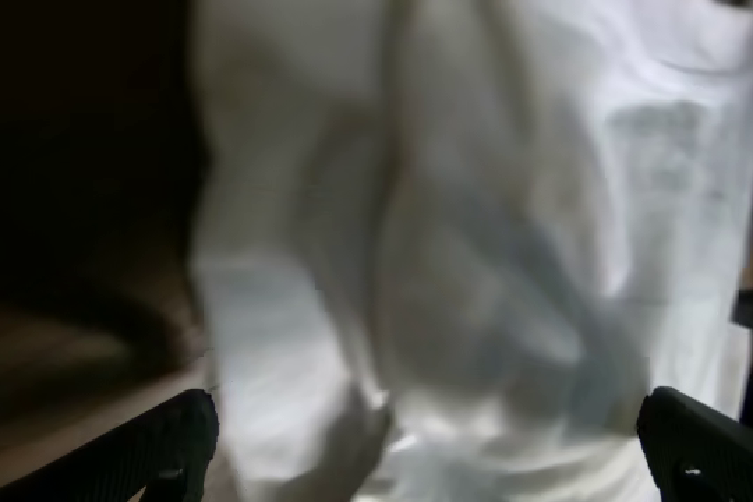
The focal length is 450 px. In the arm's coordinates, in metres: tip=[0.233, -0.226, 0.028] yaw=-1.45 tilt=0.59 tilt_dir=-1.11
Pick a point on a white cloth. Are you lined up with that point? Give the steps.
White cloth: pixel (497, 239)
Spot straight below the gripper: (355, 340)
Gap right in the picture ≈ 0.044 m
Gap up in the picture ≈ 0.025 m
Picture right, in the arm's axes = (cos(yaw), sin(yaw)) = (cos(-1.45), sin(-1.45)) = (0.121, -0.993)
Picture up, in the arm's axes = (-sin(yaw), cos(yaw)) = (0.993, 0.121)
Move = gap right × picture right + gap up × picture up = 0.044 × (0.121, -0.993) + 0.025 × (0.993, 0.121) = (0.030, -0.041) m
Goal = tip + move = (0.233, -0.226) + (0.030, -0.041) = (0.263, -0.267) m
Length of the move = √(0.030² + (-0.041)²) = 0.051 m
Lined up (within 0.02 m)? 0.051 ≥ 0.02, so no
